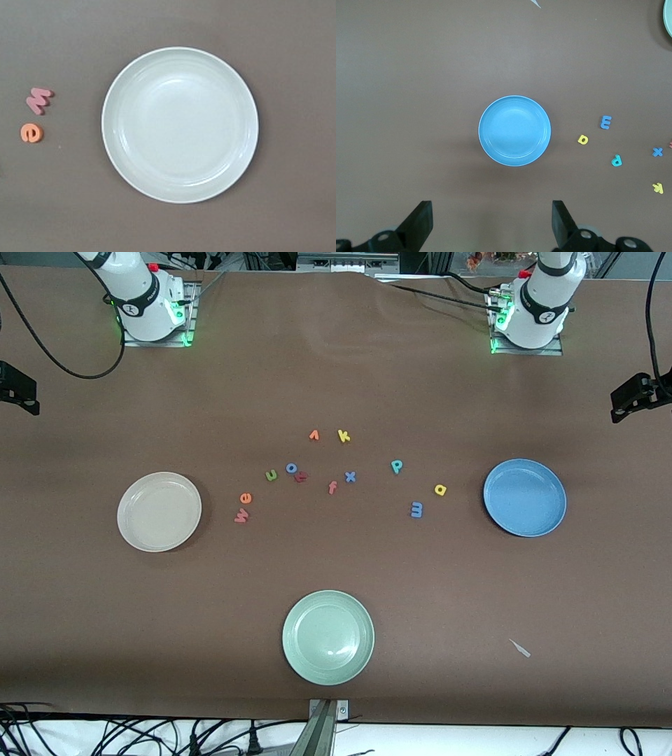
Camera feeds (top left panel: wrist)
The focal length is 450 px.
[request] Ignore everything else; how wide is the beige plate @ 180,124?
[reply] 7.9 inches
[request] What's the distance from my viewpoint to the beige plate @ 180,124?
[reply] 23.1 inches
